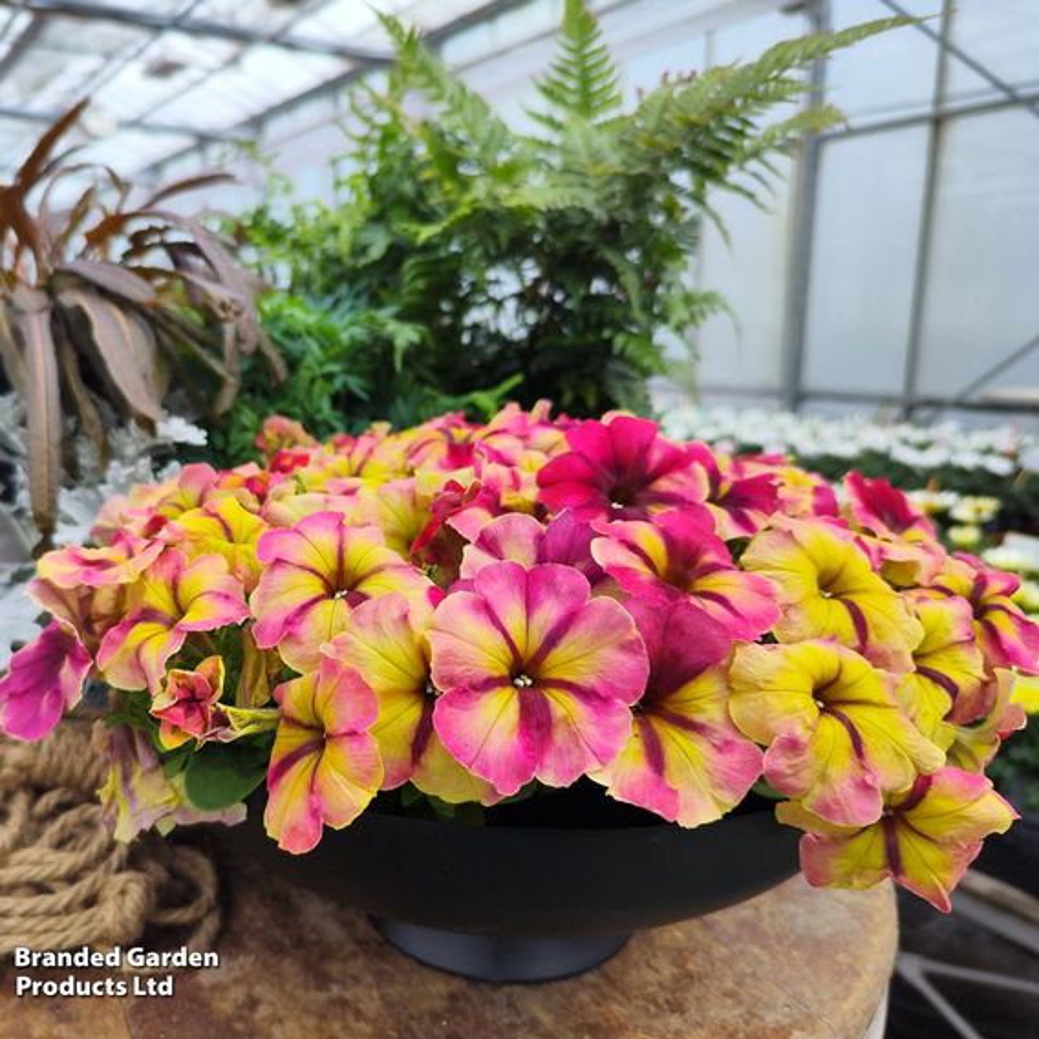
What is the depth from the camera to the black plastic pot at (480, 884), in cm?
48.2
